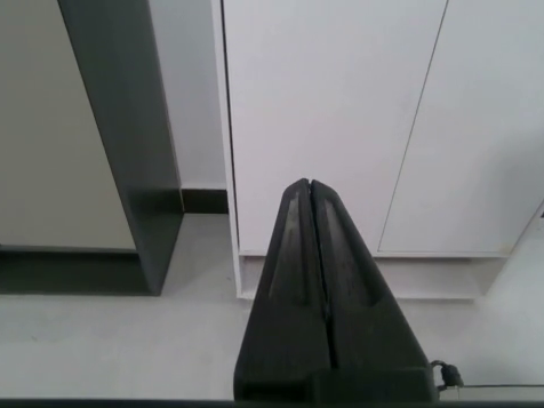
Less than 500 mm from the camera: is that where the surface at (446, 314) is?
nope
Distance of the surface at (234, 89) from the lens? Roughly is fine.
From where the picture was taken, the surface at (234, 89) is about 515 mm away.
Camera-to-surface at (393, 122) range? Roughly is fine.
The range from the camera to the surface at (393, 122) is 549 mm.
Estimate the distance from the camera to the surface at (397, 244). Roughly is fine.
From the lens, the surface at (397, 244) is about 713 mm away.
